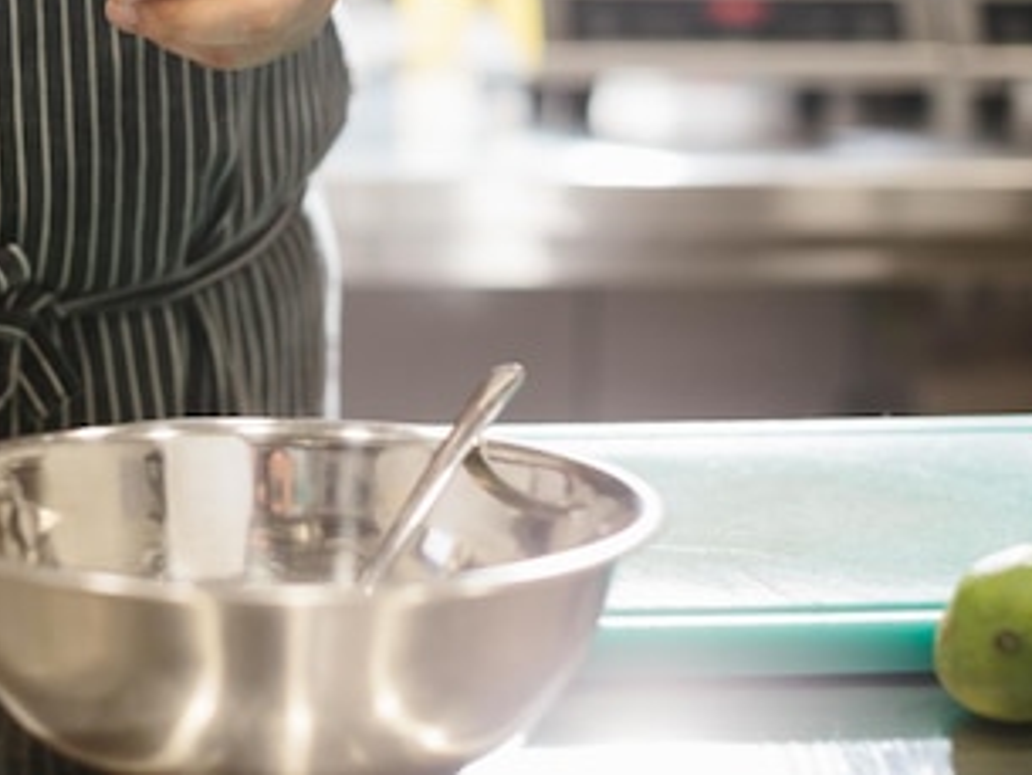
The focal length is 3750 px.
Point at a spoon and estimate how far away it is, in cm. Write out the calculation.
Pixel: (441, 468)
Edges: (363, 587), (512, 363)
Apparent span = sqrt((512 - 363)^2 + (587 - 363)^2) = 269 px
Physical span ≈ 8.8 cm
Distance from the camera = focal length * physical span / apparent span = 3750 * 8.8 / 269 = 122.7 cm
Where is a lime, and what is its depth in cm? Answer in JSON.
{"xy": [1026, 634], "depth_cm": 120.4}
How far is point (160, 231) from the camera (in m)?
1.536
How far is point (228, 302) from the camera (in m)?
1.567
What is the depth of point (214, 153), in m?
1.540
